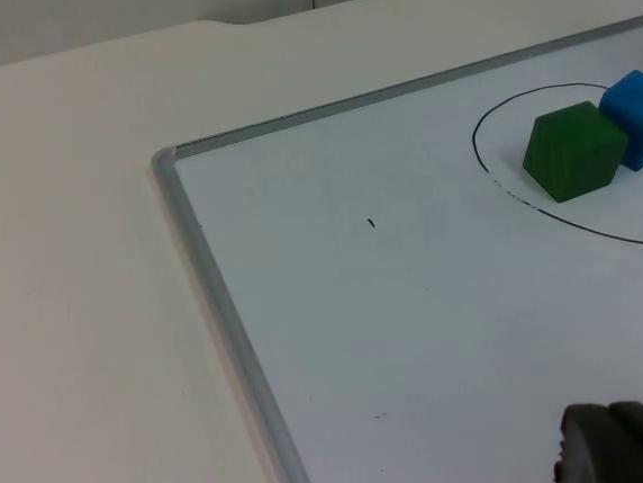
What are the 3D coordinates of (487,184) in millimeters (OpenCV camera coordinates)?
(133, -46, 552)

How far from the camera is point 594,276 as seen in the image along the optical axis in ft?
1.59

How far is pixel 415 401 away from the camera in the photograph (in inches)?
16.49

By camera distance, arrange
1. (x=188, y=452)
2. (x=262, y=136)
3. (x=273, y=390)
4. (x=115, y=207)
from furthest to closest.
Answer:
(x=262, y=136), (x=115, y=207), (x=273, y=390), (x=188, y=452)

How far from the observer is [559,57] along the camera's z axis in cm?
67.4

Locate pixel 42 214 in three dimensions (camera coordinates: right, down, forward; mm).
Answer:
(-215, -21, 541)

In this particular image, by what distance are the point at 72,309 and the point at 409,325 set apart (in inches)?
9.04

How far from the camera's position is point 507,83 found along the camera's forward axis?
2.120ft

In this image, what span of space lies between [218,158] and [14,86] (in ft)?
0.75

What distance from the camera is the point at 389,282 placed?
0.48 m

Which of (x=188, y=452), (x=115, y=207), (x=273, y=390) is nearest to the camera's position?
(x=188, y=452)

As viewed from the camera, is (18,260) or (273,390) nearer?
(273,390)

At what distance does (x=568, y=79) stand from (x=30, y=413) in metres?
0.53

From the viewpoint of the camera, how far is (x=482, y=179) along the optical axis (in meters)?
0.56

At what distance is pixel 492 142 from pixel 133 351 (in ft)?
1.11

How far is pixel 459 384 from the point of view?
1.398 feet

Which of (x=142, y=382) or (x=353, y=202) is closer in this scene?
(x=142, y=382)

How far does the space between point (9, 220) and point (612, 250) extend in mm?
451

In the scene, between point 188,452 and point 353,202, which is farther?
point 353,202

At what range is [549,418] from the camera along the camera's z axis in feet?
1.34

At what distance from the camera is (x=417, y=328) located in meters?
0.46

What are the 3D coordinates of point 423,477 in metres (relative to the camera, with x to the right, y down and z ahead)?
(0.057, 0.133, 0.385)

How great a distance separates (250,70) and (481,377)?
0.39m
